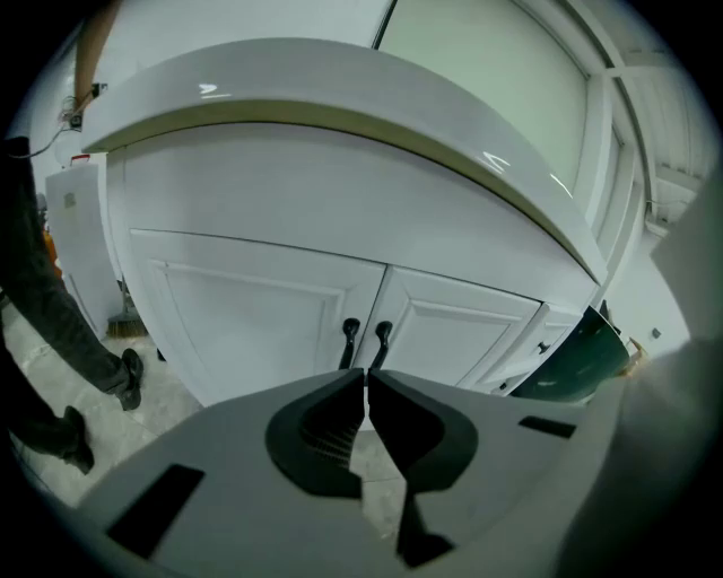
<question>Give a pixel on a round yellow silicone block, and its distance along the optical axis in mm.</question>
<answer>no round yellow silicone block in this image</answer>
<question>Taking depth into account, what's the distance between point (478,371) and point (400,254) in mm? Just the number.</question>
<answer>326</answer>
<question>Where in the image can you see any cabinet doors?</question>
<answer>(254,327)</answer>
